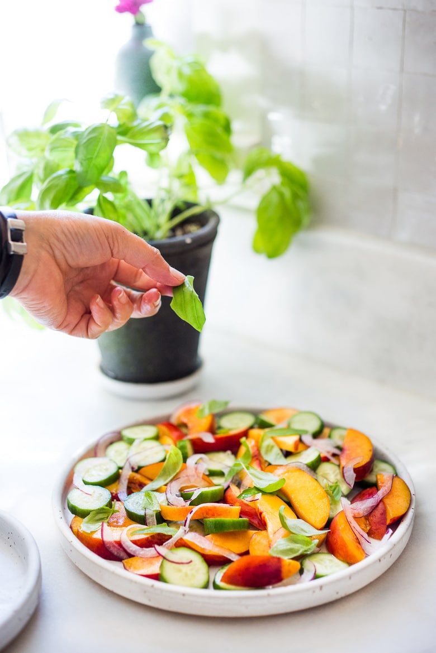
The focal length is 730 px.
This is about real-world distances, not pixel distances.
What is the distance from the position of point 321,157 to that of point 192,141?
0.21m

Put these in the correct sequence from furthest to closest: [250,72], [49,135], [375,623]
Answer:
[250,72] → [49,135] → [375,623]

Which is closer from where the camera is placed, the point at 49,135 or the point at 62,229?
the point at 62,229

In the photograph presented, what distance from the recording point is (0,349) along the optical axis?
1284 millimetres

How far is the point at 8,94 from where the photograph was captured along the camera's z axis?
1263 mm

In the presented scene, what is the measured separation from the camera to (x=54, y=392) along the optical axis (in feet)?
3.78

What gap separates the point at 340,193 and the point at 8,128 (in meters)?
0.61

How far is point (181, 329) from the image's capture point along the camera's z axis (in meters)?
1.08

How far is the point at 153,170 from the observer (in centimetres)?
137

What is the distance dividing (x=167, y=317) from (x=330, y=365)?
0.32m

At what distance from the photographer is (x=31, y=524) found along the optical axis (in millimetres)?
862

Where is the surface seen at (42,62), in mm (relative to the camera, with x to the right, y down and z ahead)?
(-305, -459, 1267)

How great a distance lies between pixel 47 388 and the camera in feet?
3.82

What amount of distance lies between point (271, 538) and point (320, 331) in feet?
1.73

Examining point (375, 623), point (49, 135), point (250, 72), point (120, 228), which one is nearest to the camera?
point (375, 623)

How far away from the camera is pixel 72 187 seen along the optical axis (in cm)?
93

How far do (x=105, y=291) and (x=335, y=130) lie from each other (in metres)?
0.44

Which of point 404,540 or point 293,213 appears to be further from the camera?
point 293,213

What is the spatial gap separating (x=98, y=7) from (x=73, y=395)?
70 cm

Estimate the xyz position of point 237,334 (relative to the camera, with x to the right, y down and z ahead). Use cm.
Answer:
(4, 1, 134)

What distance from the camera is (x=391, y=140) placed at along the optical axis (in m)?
1.04

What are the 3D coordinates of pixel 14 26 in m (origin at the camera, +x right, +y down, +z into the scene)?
(-0.34, -0.50, 1.22)
